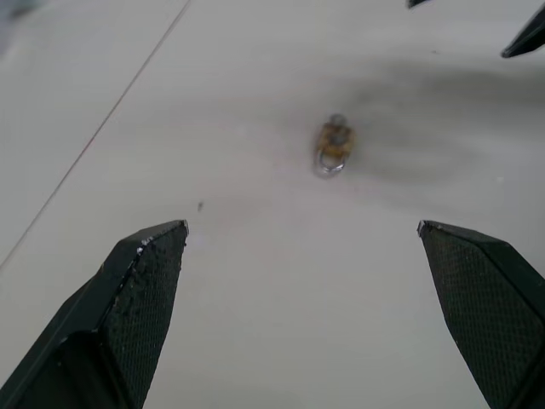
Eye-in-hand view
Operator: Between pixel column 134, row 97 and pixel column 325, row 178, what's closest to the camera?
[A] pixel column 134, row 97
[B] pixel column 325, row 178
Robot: B
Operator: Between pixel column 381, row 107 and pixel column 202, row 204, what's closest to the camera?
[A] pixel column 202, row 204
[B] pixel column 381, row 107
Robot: A
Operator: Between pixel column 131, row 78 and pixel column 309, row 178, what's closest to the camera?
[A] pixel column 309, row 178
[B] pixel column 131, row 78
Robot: A
